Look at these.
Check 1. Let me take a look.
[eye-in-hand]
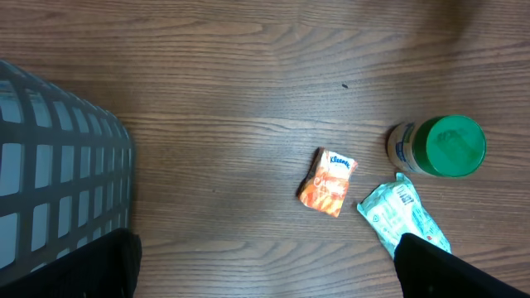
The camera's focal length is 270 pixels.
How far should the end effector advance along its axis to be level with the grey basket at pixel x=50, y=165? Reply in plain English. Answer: 79 millimeters ahead.
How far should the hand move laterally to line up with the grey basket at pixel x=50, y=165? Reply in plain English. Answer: 139 millimeters left or so.
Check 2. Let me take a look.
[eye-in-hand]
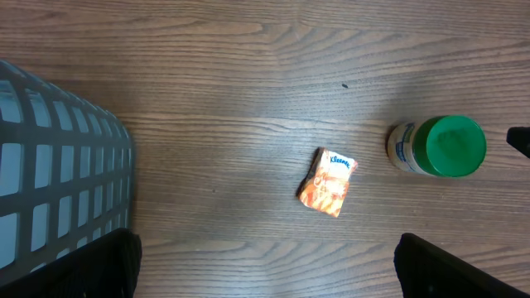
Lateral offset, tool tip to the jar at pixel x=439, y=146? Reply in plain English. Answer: Should be 179 millimeters right.
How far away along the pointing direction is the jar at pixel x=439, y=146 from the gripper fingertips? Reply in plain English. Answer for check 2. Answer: Estimated 179 millimeters.
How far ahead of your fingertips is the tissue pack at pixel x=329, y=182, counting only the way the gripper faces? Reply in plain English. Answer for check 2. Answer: About 203 millimeters along the axis.
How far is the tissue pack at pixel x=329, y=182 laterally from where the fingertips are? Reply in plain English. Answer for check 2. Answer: Roughly 76 millimeters right for the tissue pack at pixel x=329, y=182.
